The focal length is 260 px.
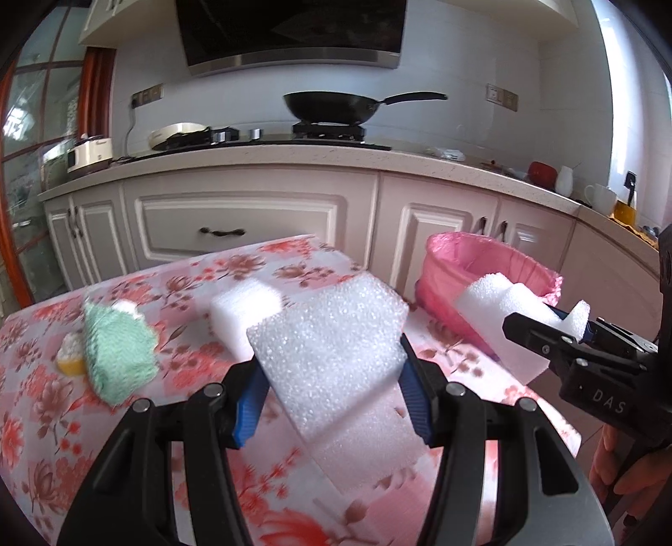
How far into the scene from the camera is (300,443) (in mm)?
183

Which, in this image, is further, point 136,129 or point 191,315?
point 136,129

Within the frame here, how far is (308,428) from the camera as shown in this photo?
0.270 feet

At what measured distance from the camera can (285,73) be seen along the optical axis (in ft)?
2.74

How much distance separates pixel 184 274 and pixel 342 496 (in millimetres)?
407

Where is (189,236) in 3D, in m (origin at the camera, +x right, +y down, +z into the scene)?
(-0.395, -0.108, 0.621)

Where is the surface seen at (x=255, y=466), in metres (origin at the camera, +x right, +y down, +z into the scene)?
(-0.063, 0.152, 0.159)

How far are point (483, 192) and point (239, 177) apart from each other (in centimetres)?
55.8

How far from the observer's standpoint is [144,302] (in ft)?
1.05

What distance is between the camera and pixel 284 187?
0.54 m

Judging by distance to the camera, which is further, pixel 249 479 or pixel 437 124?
pixel 437 124

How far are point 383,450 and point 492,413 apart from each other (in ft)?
0.22

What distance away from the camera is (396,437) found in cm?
11.4

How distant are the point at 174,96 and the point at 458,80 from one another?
1.33 m

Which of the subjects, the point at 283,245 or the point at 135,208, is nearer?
the point at 283,245

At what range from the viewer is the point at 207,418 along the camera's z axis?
0.06 metres

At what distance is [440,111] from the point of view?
86.8 centimetres

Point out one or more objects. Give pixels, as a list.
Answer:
- foam slab [332, 336]
